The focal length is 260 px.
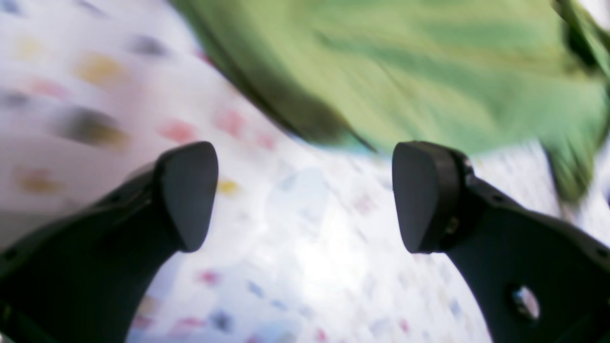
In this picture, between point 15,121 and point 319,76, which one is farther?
point 319,76

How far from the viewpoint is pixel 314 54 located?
0.475 feet

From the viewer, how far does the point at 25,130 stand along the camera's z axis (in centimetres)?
9.0

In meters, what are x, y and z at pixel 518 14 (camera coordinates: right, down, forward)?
(0.189, -0.146, 0.231)

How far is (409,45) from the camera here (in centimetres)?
17.9

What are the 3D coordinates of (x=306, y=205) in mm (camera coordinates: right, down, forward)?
(-2, 17, 144)

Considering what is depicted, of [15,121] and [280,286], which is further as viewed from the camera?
[280,286]

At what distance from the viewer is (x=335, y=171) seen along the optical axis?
6.01 inches

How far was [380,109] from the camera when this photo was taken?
0.167 m

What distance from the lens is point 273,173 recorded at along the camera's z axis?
134 millimetres

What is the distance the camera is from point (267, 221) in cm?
13.4

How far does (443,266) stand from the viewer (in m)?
0.206

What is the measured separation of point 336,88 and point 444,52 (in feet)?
0.345

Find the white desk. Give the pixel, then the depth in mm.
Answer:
[295, 266], 143 mm

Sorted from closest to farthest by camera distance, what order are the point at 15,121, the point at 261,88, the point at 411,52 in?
the point at 15,121, the point at 261,88, the point at 411,52

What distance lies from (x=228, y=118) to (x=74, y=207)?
0.226ft

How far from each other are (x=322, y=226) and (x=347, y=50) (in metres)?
0.107

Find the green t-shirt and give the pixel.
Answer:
(429, 72)

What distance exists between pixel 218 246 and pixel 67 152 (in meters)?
0.069
